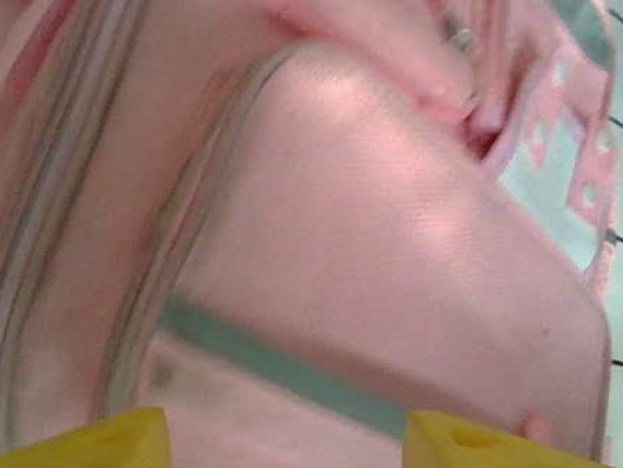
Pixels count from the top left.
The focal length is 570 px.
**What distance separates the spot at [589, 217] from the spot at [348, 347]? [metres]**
I'd say 0.172 metres.

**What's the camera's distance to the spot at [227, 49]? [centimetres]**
17.3 centimetres or so.

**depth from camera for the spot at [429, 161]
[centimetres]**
20.0 centimetres or so.

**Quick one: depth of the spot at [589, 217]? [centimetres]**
It's roughly 28.2 centimetres from the lens.

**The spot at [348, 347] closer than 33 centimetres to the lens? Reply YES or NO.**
YES

